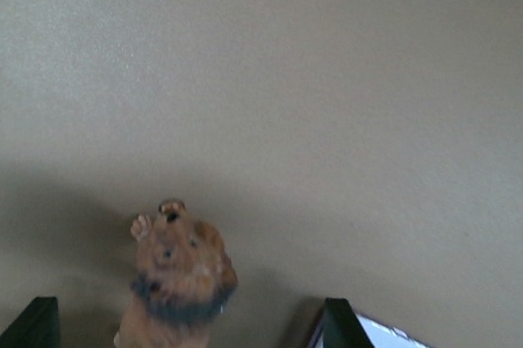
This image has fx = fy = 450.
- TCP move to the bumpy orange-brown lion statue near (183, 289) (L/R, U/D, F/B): Left by 0.00m, up by 0.02m, back by 0.02m
